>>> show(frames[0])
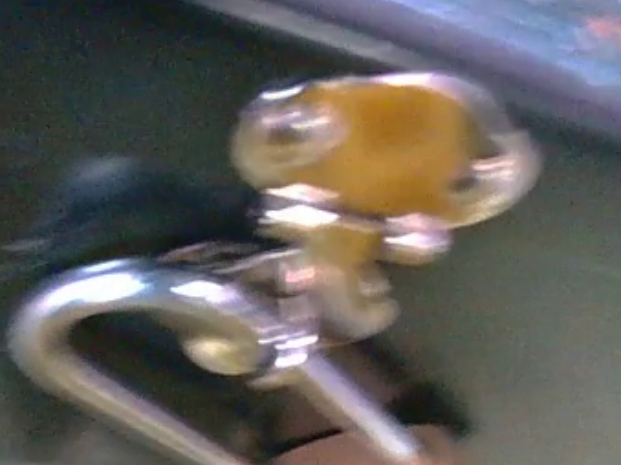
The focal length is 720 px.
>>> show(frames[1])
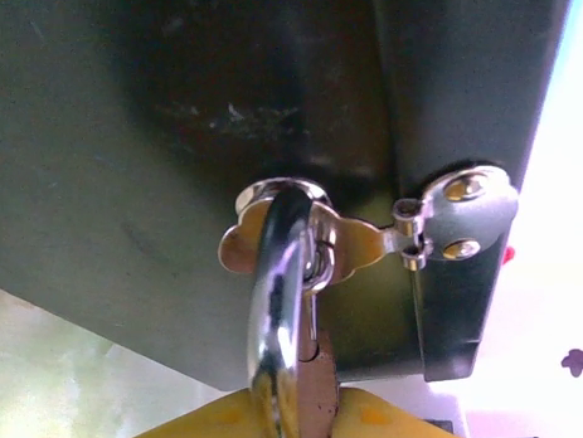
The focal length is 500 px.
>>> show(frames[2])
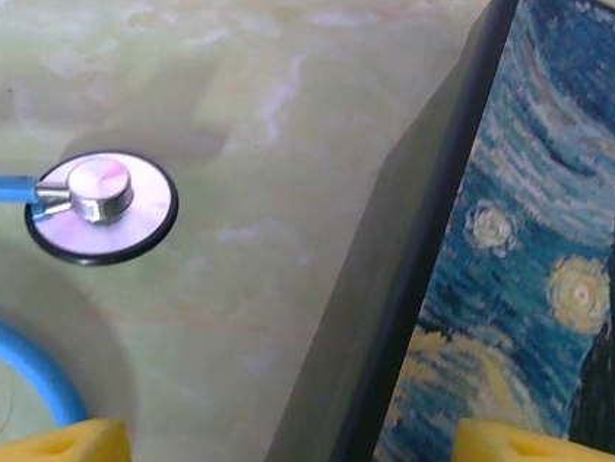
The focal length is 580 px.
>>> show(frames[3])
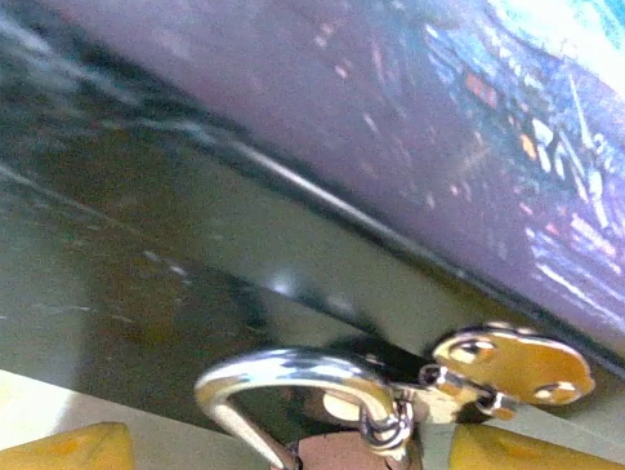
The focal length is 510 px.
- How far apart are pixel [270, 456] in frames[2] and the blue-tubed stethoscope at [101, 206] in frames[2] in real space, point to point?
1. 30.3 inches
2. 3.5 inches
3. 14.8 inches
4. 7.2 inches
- 2
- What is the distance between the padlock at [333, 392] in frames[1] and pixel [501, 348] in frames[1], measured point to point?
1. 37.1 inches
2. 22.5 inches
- 2
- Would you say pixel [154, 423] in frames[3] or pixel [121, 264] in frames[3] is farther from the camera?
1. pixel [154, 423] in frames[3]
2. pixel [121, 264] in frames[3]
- 1
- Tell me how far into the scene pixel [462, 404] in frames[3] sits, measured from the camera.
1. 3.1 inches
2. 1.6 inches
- 1
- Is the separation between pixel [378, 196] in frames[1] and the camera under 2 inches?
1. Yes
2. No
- 2
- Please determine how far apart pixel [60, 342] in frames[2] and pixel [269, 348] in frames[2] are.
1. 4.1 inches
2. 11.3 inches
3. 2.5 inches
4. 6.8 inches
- 3
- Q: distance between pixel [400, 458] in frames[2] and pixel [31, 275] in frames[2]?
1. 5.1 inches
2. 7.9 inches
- 1
